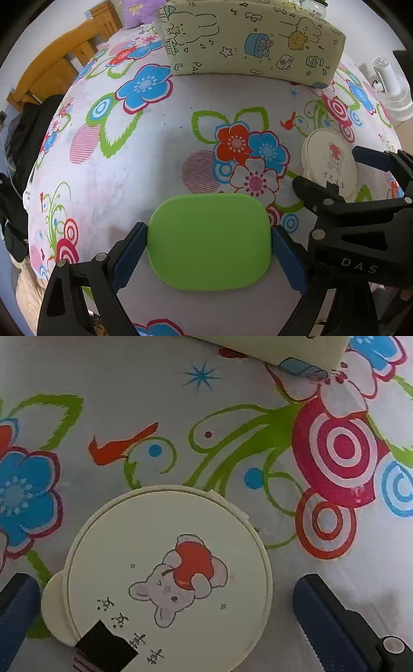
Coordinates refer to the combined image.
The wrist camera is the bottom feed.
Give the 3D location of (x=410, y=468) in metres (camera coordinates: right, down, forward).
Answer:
(0.108, -0.017, 0.142)

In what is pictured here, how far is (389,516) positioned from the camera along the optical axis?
0.133m

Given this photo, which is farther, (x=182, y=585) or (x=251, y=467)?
(x=251, y=467)

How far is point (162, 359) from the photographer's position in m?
0.143

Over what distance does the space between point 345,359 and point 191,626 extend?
160 millimetres

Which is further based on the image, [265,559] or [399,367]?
[399,367]

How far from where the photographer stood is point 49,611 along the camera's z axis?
9.9 cm

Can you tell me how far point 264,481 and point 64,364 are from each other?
11.2 cm

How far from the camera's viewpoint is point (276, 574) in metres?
0.120

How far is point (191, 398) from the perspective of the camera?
13.8 cm

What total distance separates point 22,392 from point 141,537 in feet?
0.316

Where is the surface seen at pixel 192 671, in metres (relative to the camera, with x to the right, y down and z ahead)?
(-0.003, 0.057, 0.099)

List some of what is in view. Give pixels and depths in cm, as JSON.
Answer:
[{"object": "flowered cloth", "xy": [220, 403], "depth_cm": 13.9}, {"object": "round cream lid", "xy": [169, 595], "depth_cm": 10.5}]

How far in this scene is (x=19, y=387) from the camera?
13.1 cm

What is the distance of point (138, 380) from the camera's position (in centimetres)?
13.8

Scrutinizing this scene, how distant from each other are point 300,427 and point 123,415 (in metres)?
0.080

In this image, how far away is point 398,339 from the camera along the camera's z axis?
0.173m

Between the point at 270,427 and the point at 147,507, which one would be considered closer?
the point at 147,507
